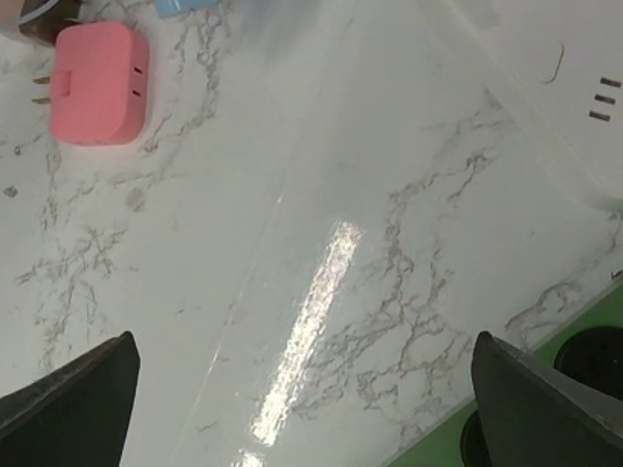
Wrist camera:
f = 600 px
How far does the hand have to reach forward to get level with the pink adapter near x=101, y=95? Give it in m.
Roughly 0.199 m
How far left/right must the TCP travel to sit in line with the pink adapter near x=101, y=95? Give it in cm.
10.9 cm to the left
